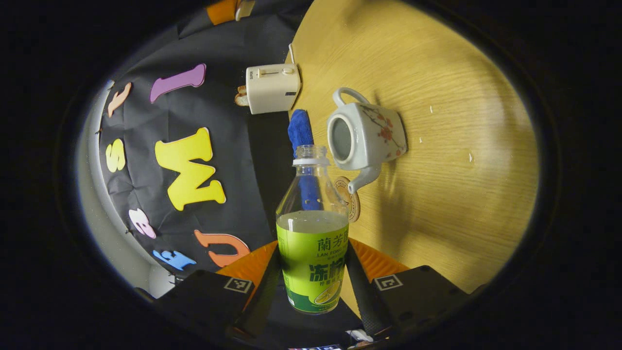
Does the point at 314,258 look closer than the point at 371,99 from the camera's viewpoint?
Yes

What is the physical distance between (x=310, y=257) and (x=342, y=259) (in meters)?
0.03

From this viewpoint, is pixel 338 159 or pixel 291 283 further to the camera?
pixel 338 159

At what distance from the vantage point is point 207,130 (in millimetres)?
472

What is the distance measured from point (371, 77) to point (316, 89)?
0.19 meters

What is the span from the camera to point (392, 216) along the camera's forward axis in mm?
163

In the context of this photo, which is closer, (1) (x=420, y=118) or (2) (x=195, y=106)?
(1) (x=420, y=118)

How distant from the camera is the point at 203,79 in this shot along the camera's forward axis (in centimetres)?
39.7

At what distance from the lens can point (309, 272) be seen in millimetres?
92

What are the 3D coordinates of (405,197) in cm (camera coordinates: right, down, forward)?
(9.9, 2.2, 14.1)

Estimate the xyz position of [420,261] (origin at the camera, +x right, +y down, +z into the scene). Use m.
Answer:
(0.122, 0.105, 0.117)

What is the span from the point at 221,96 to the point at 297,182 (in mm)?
612

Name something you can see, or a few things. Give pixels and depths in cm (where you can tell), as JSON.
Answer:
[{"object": "round coaster", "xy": [353, 201], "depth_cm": 24.0}, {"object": "wooden table", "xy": [452, 160]}, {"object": "clear water bottle", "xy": [313, 272]}, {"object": "flowered teapot", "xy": [374, 134]}]

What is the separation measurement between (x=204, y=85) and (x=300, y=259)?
0.73 m

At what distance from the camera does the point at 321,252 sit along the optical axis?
92 mm

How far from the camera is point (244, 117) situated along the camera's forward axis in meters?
0.51

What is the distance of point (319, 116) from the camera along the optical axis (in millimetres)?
317

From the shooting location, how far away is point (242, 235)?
60.1cm
